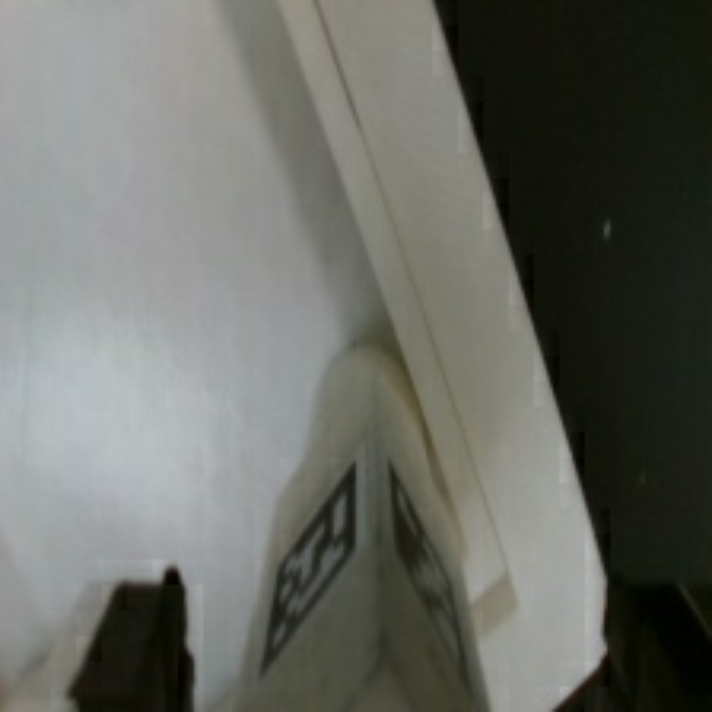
<question>Is the spot at 201,478 out past 4 inches from the camera?
A. No
B. Yes</question>
<answer>B</answer>
<question>How far apart, point to point, are the spot at 580,230 and the spot at 39,386?
A. 6.2 inches
B. 10.6 inches</question>
<answer>A</answer>
<question>I need the actual distance from the spot at 201,478 to the spot at 522,141, not the on-screen one.
A. 13.8 inches
B. 24.9 inches
C. 7.7 inches
D. 4.3 inches</question>
<answer>D</answer>
<question>The spot at 176,68 is how far from the spot at 424,150?
A. 7.4 inches
B. 4.5 inches
C. 1.7 inches
D. 2.7 inches</question>
<answer>D</answer>
<question>The spot at 176,68 is how far from the camera?
A. 3.5 inches
B. 5.3 inches
C. 2.3 inches</question>
<answer>B</answer>
